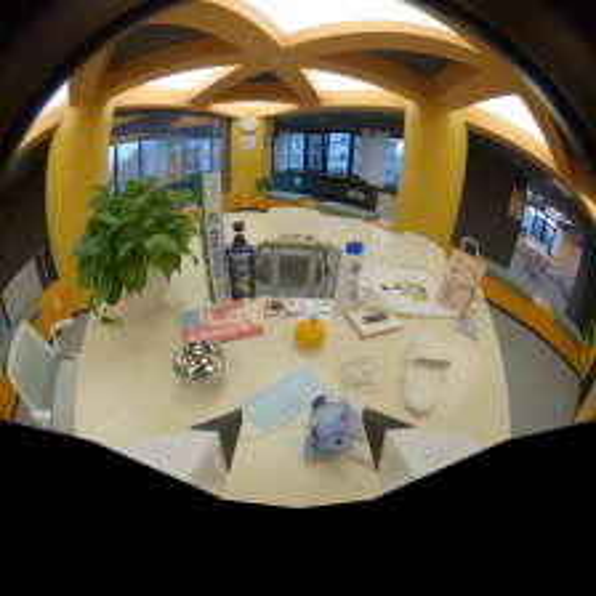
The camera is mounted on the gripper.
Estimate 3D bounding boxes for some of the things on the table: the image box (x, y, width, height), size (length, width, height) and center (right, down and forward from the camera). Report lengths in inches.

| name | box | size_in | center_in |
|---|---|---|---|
| blue plush toy | [306, 396, 61, 62] | [4.0, 3.6, 2.7] | [2.6, 8.8, 13.3] |
| silver metal bowl | [173, 341, 53, 50] | [4.2, 4.1, 2.5] | [-7.8, 5.8, 16.9] |
| white slipper | [404, 335, 46, 80] | [8.1, 4.4, 1.9] | [11.7, 6.7, 18.0] |
| orange fruit | [295, 319, 30, 30] | [2.3, 1.5, 2.6] | [1.0, 3.6, 21.0] |

